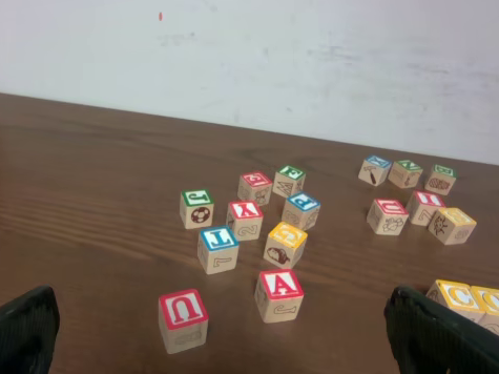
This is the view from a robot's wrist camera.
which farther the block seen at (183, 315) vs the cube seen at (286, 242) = cube
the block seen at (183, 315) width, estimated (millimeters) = 34
